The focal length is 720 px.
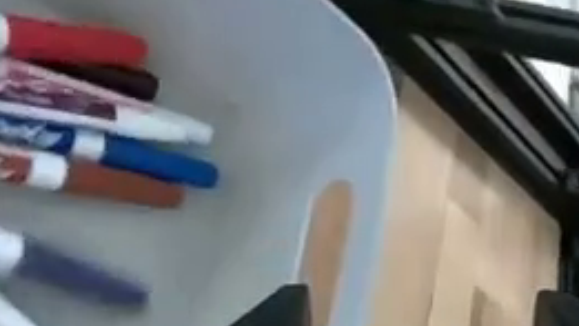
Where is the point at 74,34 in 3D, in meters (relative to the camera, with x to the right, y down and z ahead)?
(-0.067, -0.040, 0.238)

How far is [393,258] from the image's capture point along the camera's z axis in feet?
1.15

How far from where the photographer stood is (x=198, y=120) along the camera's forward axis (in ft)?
0.89

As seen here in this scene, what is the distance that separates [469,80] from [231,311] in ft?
0.68

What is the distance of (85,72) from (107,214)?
0.154 ft

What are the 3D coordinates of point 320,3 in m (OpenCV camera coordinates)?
(0.011, -0.053, 0.242)

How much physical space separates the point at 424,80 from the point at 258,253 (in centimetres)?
16.3

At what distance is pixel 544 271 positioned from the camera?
1.473ft

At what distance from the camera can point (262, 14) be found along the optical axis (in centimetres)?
25.1

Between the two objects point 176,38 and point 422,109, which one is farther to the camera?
point 422,109

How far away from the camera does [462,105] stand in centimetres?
40.2

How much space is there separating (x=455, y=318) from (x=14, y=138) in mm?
242

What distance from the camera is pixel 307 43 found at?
25.3 centimetres

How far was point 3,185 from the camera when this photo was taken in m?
0.23

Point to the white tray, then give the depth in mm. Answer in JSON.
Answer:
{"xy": [322, 129], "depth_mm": 265}

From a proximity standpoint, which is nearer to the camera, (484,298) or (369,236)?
(369,236)

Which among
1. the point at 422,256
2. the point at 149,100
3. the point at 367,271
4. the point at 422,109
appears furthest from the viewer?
the point at 422,109

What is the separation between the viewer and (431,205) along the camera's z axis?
381 millimetres
